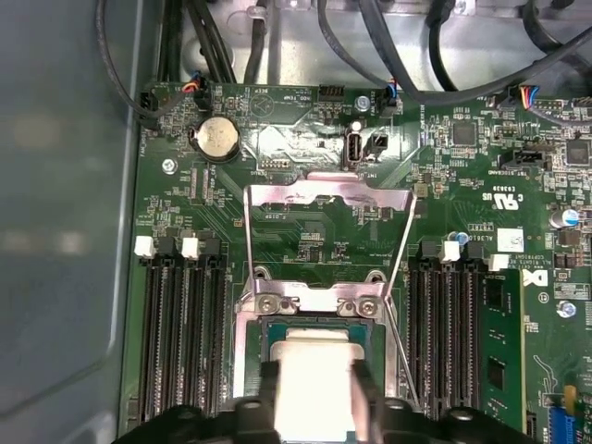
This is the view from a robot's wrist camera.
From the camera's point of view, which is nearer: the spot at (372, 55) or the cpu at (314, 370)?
the cpu at (314, 370)
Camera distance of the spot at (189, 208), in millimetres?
179 millimetres
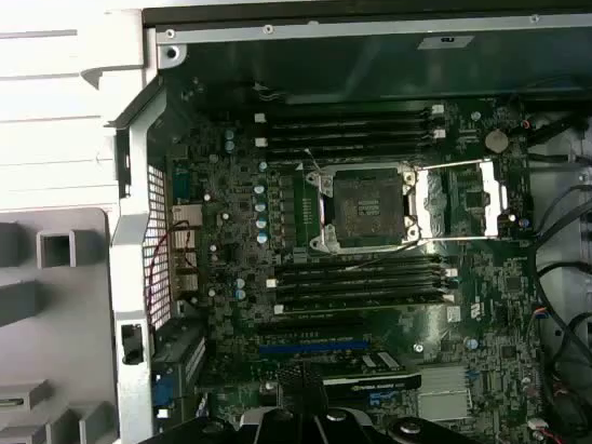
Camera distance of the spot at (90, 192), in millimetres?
372 millimetres
